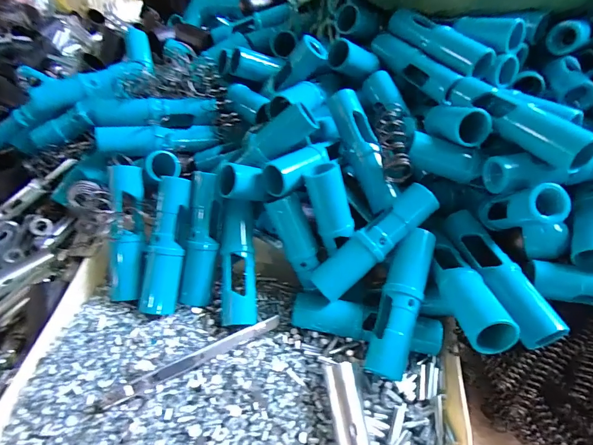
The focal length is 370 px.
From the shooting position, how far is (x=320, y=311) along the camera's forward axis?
0.313m

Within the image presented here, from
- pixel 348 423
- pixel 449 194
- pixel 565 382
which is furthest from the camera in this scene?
pixel 449 194

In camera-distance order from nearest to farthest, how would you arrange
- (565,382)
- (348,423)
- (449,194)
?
(348,423), (565,382), (449,194)

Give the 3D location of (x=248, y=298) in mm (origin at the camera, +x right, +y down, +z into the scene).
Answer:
(-42, 65, 316)

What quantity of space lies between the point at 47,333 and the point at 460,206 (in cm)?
37.9

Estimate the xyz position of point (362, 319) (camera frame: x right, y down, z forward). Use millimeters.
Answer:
(54, 80, 306)

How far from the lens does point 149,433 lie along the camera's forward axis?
0.245 metres

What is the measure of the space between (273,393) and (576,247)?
26.0cm

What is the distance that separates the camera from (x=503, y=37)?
0.348m

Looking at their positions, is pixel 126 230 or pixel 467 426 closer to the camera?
pixel 467 426

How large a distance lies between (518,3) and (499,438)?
1.305ft

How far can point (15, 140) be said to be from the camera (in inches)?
16.66

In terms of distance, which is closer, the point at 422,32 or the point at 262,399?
the point at 262,399

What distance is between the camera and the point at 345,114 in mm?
345

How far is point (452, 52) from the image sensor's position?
1.180 feet

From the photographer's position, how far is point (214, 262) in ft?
1.090

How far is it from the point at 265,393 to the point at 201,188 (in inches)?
6.95

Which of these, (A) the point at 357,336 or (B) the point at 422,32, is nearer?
(A) the point at 357,336

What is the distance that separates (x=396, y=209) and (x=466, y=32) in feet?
0.680

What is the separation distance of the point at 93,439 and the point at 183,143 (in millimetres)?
264

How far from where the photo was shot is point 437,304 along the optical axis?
0.304 metres

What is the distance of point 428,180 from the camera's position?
35.6 centimetres

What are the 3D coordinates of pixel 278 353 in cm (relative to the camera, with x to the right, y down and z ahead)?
(-1.6, 10.9, 30.5)
